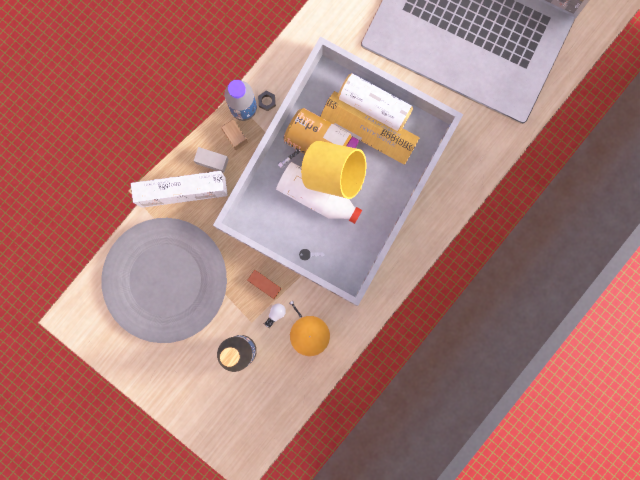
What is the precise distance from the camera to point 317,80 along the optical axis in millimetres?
1752

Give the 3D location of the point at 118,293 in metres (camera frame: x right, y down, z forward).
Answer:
(-0.377, 0.100, 1.711)

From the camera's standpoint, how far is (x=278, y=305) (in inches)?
66.92

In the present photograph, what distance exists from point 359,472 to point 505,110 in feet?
2.59

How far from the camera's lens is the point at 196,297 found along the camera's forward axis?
5.638 feet

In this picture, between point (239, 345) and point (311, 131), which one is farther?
point (311, 131)

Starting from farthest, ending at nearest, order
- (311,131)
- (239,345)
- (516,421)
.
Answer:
(516,421) > (311,131) > (239,345)

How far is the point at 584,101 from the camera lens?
2543 millimetres

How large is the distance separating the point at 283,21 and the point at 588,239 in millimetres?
1304

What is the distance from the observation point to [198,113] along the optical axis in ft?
8.31

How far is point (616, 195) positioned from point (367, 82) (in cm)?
48.7

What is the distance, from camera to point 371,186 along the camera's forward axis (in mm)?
1738

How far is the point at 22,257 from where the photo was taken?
250.1 centimetres

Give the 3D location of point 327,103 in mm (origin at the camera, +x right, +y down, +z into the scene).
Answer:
(14, -253, 1694)

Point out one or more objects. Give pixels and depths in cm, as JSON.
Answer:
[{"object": "can", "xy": [375, 102], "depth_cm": 166.5}, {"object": "block", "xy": [211, 159], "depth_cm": 170.8}]

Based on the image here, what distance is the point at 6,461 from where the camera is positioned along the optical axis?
2459mm

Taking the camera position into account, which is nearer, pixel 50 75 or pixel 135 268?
pixel 135 268

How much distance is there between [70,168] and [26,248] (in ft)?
0.82
